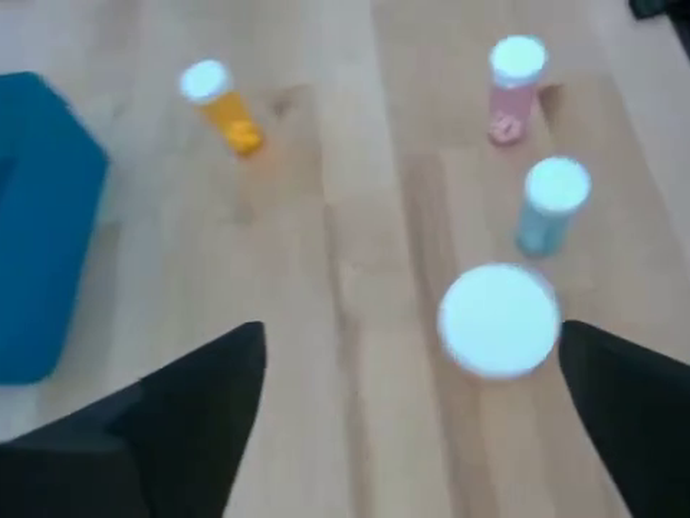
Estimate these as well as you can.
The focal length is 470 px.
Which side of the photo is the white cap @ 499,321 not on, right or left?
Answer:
Left.
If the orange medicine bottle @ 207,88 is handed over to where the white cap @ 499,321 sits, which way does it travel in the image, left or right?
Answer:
Right.
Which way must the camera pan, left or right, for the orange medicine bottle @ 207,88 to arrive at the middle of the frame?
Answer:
Left.
